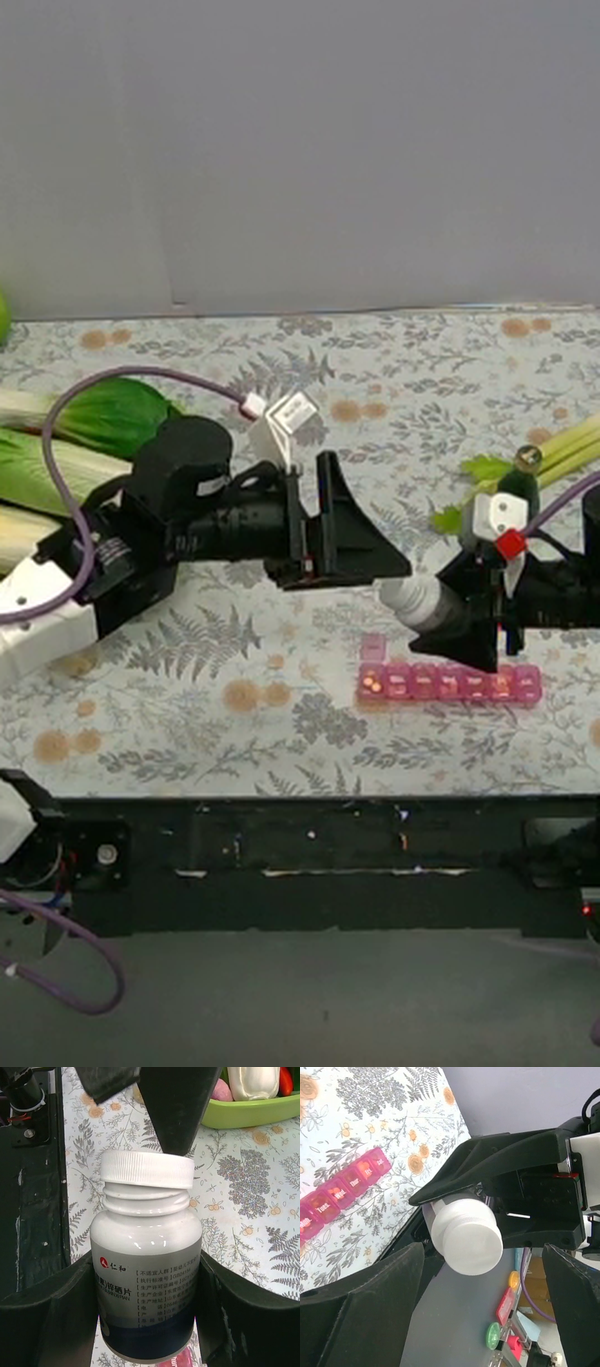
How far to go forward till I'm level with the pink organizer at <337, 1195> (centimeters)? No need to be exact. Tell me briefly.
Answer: 15cm ahead.
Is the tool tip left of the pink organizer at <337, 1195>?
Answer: no
